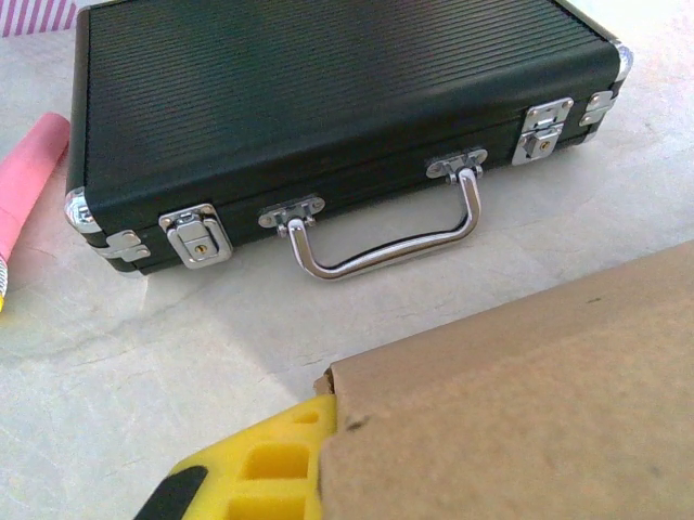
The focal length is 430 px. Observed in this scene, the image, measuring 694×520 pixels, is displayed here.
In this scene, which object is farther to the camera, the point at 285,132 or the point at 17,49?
the point at 17,49

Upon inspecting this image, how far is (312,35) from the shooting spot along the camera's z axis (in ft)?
0.819

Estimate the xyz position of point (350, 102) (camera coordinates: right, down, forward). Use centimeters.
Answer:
(0.5, -8.0, 21.3)

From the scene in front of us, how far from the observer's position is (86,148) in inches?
8.26

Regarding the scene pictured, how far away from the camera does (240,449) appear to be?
0.225ft

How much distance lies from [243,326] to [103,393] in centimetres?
7.4

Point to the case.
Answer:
(325, 98)

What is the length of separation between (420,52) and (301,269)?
5.34 inches

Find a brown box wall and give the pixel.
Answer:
(522,400)

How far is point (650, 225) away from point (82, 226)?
0.293 meters

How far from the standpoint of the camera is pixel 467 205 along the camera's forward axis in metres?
0.230

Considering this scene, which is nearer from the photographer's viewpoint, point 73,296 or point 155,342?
point 155,342

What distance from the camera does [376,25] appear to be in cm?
25.0

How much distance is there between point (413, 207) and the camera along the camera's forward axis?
0.254m

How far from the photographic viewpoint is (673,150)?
0.263 meters

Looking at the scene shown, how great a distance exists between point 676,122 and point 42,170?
1.373ft

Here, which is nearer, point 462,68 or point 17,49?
point 462,68

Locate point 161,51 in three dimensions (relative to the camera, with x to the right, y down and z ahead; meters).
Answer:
(-0.108, -0.126, 0.254)

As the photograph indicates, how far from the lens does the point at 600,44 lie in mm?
221
